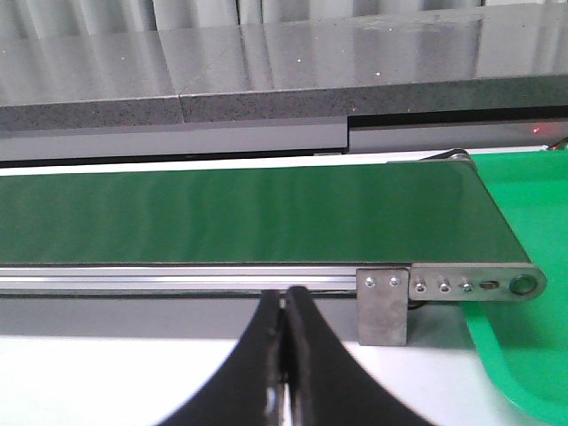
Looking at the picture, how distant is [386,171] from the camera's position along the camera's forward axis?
395 millimetres

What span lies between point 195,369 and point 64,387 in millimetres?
91

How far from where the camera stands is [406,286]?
11.20 inches

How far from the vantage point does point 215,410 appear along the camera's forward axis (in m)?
0.064

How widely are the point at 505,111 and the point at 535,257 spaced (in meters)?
0.257

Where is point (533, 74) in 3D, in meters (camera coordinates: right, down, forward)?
(0.302, -0.154, 0.528)

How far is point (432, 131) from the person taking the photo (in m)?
0.586

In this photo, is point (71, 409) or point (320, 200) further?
point (320, 200)

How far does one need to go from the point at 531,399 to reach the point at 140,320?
27.8cm

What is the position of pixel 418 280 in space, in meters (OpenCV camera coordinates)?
(0.088, 0.049, 0.281)

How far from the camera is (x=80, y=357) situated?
0.330 meters

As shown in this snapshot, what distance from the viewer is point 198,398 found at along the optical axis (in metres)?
0.068

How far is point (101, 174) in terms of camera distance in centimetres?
44.1

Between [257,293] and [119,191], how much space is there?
0.577 feet

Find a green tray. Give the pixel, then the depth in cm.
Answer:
[538, 213], 43.8 cm

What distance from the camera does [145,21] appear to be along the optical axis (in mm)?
1163

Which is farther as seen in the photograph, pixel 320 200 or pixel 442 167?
pixel 442 167
